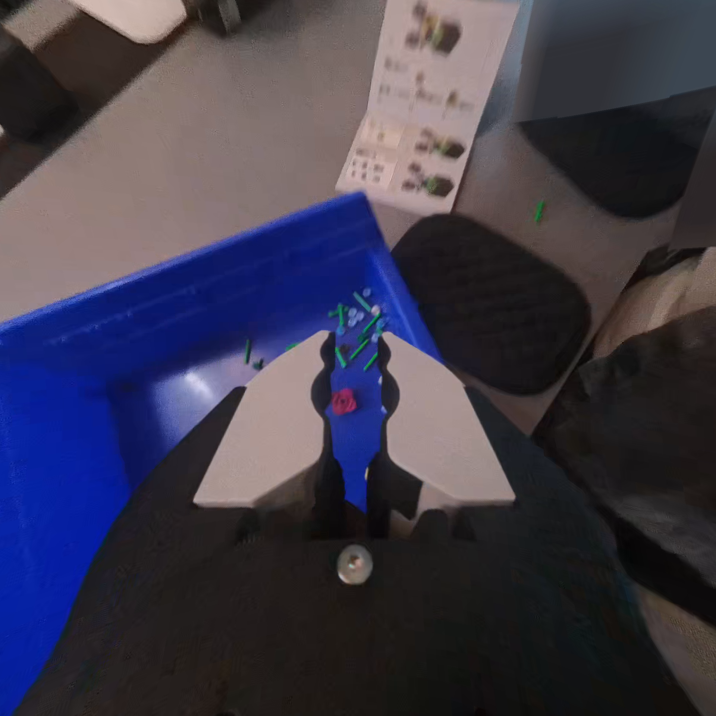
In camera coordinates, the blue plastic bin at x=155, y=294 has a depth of 20.2 cm.
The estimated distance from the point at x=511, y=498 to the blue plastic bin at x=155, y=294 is 23.0 cm.
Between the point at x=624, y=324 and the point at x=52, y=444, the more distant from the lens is the point at x=624, y=324.
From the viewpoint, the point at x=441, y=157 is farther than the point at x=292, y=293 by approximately 5.1 cm.
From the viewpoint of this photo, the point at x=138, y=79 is 34.5 cm away.
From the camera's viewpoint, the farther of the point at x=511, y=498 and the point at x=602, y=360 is the point at x=602, y=360.
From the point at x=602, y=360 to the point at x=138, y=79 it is 57.0 cm.
